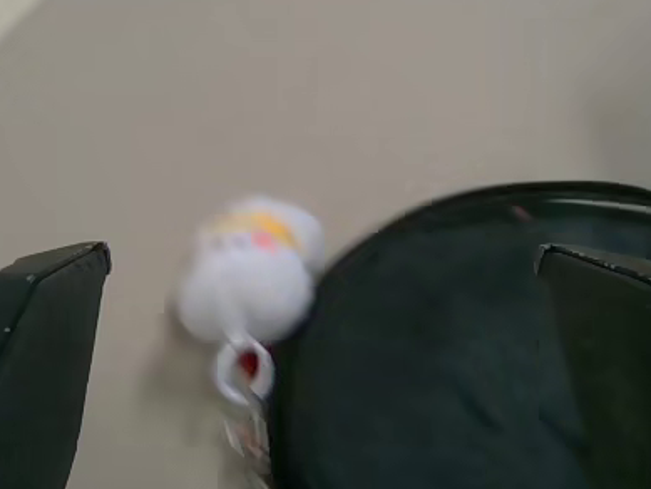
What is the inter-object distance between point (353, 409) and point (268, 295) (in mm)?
50

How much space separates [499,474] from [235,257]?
0.374 ft

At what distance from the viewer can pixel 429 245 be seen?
268 millimetres

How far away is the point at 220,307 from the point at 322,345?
0.130 feet

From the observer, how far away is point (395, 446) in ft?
0.709

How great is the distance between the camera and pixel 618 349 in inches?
3.42

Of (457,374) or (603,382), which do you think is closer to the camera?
(603,382)

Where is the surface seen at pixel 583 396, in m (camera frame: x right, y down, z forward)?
(0.036, 0.021, 0.095)

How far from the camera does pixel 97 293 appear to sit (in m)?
0.099

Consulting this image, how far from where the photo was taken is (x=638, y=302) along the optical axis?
3.26 inches

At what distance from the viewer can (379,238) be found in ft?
0.902

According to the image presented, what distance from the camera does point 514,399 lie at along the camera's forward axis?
22.0cm

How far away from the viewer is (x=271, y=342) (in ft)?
0.807

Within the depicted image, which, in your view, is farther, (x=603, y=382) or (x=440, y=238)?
(x=440, y=238)

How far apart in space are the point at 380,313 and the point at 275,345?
41mm

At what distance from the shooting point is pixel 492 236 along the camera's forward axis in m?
0.266

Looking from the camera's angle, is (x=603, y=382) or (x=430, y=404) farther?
(x=430, y=404)

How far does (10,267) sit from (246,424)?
0.530ft

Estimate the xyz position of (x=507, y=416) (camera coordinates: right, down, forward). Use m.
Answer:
(0.057, 0.054, 0.216)

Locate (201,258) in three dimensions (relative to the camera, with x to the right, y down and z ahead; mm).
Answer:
(-48, 5, 252)
